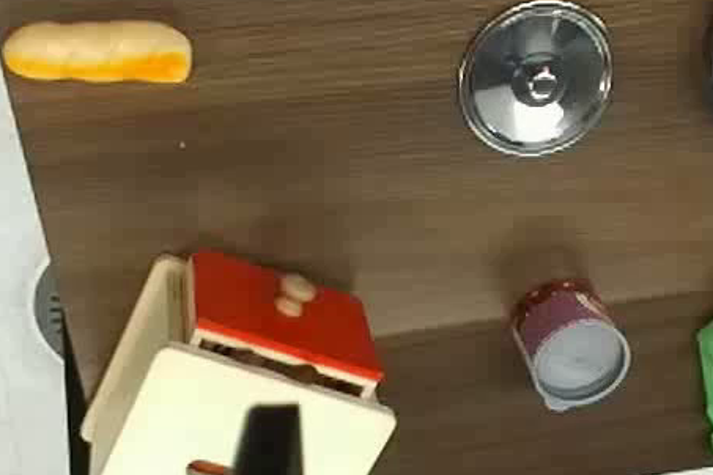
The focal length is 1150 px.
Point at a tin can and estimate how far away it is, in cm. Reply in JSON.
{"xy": [565, 327], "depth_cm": 76.6}
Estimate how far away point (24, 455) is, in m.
1.732
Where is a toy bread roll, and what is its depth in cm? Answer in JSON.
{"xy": [96, 51], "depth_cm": 65.3}
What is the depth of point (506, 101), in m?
0.708
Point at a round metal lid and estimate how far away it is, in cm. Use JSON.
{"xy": [539, 73], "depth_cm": 70.3}
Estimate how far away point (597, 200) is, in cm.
76.6
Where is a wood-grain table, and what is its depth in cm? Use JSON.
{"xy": [364, 184], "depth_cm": 73.2}
